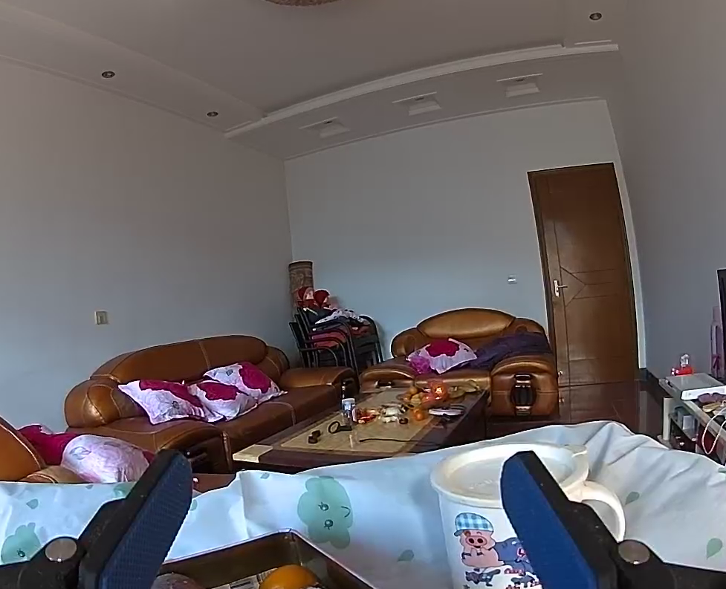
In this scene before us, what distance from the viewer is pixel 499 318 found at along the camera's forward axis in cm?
390.4

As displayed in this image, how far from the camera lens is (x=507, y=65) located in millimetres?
3320

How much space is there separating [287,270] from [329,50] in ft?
8.064

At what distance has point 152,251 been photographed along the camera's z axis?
10.490 ft

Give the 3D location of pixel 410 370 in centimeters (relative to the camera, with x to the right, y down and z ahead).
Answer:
(38.1, 60.1, 359.4)

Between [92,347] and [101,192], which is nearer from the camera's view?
[92,347]

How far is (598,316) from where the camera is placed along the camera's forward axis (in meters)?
3.963

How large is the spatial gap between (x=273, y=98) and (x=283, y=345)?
2379 mm

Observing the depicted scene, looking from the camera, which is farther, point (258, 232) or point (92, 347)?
point (258, 232)

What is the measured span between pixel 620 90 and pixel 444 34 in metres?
1.678

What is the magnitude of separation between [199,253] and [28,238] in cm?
159.0

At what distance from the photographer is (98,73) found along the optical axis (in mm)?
2595

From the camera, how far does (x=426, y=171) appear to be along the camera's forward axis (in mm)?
4525

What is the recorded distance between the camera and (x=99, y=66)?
2.521m

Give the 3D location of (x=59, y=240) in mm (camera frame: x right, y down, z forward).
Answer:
(-1921, -386, 2430)

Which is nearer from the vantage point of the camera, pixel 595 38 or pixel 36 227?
pixel 36 227

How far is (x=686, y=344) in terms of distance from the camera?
2642mm

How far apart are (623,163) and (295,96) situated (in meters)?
3.120

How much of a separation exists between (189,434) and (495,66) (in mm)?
3474

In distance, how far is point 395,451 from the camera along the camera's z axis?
1541 millimetres

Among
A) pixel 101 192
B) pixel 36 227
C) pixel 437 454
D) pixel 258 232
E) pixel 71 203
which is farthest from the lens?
pixel 258 232

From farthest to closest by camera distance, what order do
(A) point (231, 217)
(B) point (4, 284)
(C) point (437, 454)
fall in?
(A) point (231, 217), (B) point (4, 284), (C) point (437, 454)

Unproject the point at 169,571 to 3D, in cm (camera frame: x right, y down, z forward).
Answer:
(-13.0, 18.6, 24.7)
